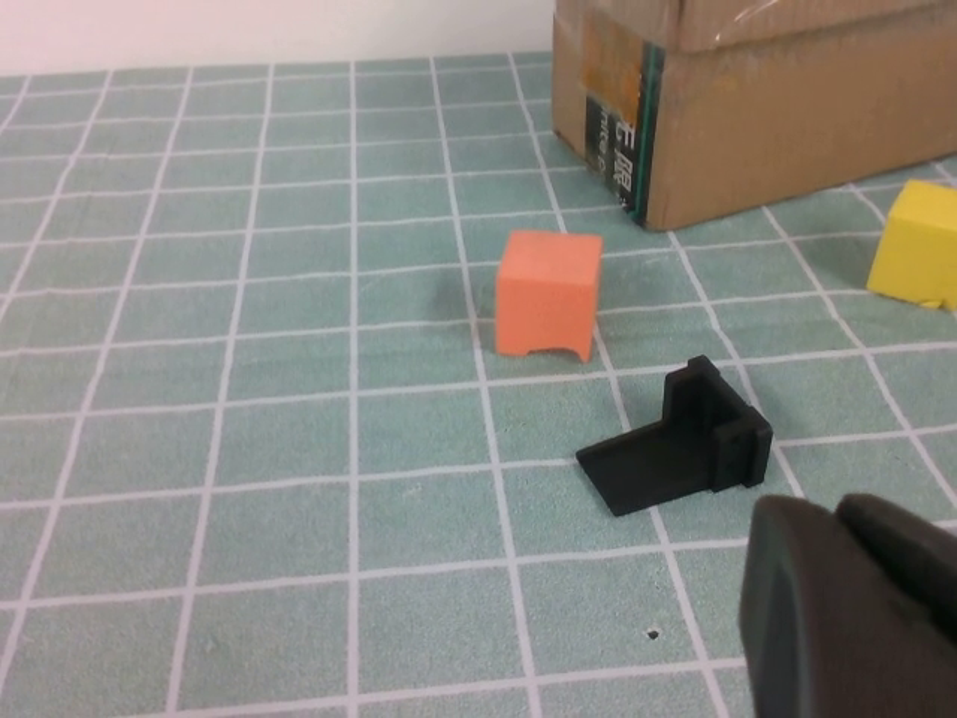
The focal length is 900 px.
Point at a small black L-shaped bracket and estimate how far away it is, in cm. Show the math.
Pixel: (681, 437)
Opposite edges: (613, 514), (745, 402)
Span in the image = √((745 − 613)² + (514 − 402)²) = 173 px
Actual span ≈ 5.5 cm
Depth = focal length × actual span / span in the image = 900 × 5.5 / 173 = 28.6 cm
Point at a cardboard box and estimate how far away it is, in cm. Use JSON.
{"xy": [748, 105], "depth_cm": 38.3}
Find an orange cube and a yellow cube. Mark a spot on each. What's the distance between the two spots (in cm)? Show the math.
Orange cube: pixel (549, 292), depth ≈ 32.9 cm
Yellow cube: pixel (915, 244), depth ≈ 35.5 cm
Difference in the image plane ≈ 14.5 cm
Depth difference = 35.5 − 32.9 = 2.6 cm
Straight-line distance = √(difference in the image plane² + depth difference²) = √(14.5² + 2.6²) = 14.7 cm
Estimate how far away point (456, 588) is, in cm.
27.2
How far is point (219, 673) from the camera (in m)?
0.254
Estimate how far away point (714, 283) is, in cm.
38.5
